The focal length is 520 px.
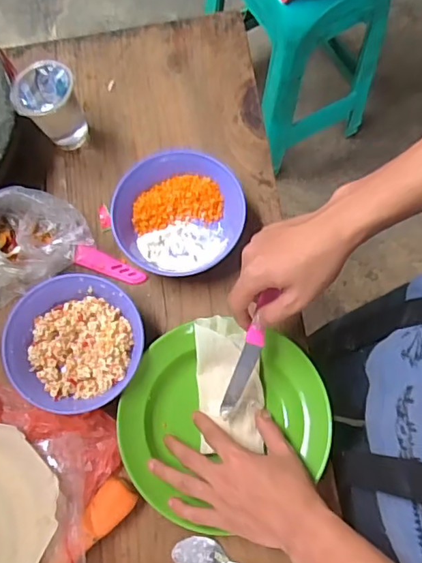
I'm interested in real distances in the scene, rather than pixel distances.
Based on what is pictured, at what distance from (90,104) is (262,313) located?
0.413 m

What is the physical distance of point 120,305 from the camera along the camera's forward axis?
0.572 m

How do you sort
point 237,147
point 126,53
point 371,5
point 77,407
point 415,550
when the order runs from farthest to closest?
point 371,5
point 126,53
point 237,147
point 77,407
point 415,550

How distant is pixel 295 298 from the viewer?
0.456m

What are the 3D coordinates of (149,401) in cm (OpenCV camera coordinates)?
(-6.6, 13.0, 54.5)

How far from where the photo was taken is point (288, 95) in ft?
4.443

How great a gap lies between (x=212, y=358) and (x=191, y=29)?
0.477m

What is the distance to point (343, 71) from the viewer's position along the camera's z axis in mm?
1881

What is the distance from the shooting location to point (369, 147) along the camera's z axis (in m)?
1.780

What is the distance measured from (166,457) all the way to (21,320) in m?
0.220

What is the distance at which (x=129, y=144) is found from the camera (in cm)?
67.6

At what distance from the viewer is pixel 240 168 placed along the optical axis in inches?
26.00

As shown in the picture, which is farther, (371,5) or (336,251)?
(371,5)

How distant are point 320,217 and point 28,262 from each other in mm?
332

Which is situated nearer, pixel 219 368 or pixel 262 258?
pixel 262 258

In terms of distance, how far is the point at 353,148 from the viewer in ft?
5.791

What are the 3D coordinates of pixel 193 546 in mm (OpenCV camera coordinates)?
(-18, 270, 506)

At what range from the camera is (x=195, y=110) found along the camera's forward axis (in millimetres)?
698

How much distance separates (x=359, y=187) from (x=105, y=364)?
12.24 inches

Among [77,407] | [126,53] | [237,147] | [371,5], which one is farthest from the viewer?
[371,5]

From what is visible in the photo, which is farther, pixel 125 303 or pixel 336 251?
pixel 125 303

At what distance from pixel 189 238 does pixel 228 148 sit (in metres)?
0.136

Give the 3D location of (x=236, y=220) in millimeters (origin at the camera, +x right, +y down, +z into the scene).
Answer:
(29, -71, 628)
